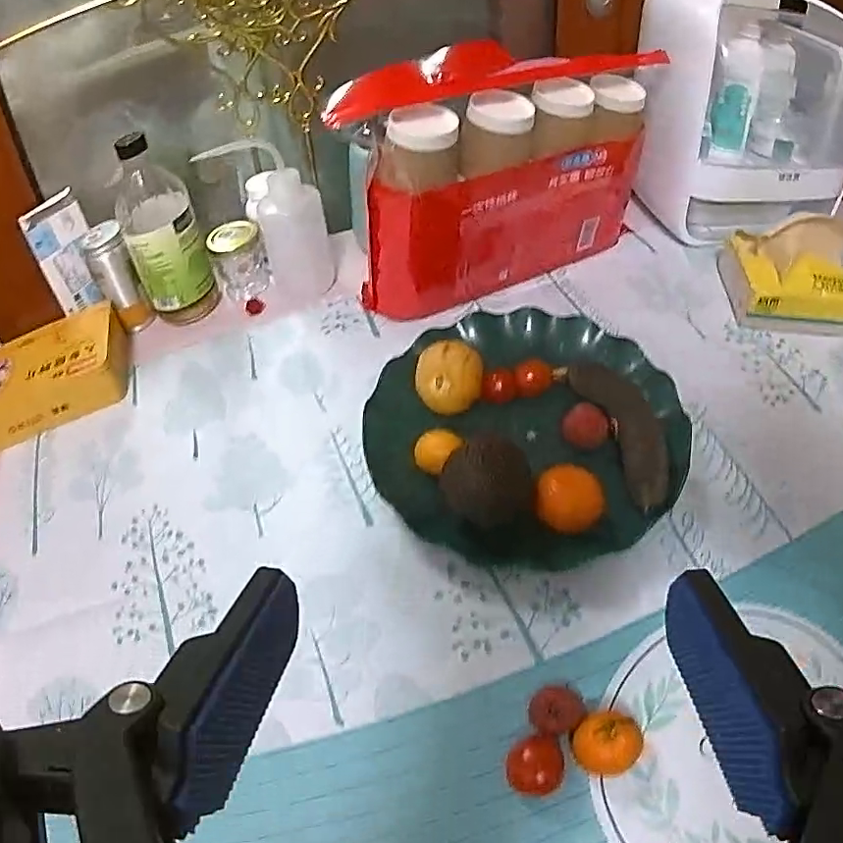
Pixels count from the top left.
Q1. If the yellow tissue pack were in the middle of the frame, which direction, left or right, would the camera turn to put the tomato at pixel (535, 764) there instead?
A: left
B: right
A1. A

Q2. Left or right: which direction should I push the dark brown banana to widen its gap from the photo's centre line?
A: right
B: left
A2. A

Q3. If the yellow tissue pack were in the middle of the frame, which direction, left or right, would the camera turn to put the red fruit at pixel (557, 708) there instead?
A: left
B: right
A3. A

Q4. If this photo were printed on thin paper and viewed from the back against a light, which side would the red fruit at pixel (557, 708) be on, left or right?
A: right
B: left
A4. B

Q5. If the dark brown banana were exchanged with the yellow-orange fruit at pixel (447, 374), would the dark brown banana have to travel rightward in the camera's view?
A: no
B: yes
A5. A

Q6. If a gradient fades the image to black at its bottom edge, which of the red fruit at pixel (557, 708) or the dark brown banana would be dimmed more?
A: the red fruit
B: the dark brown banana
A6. A

